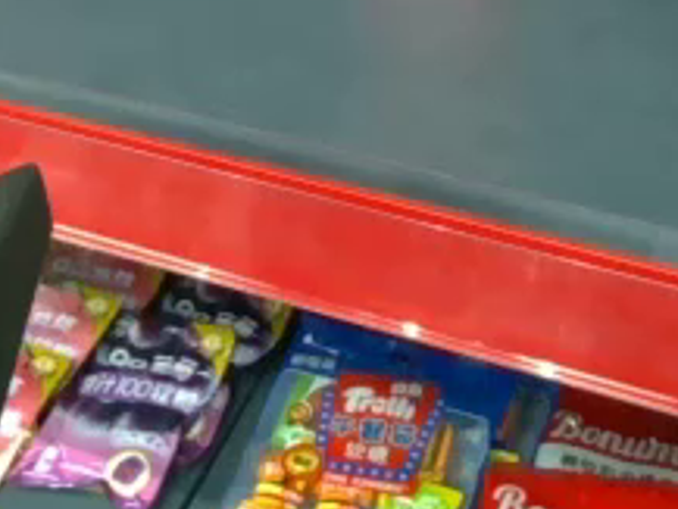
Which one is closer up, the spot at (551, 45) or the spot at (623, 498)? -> the spot at (551, 45)
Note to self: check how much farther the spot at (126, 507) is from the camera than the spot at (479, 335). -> 38.6 centimeters
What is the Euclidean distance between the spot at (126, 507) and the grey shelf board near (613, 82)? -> 47.1 centimeters
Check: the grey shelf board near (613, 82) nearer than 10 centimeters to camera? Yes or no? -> no
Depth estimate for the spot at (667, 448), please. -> 69.2 centimeters
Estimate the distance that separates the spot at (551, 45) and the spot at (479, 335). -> 11.3 centimeters
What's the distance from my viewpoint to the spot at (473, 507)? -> 64.4 centimeters
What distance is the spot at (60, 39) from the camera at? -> 34.9 centimeters
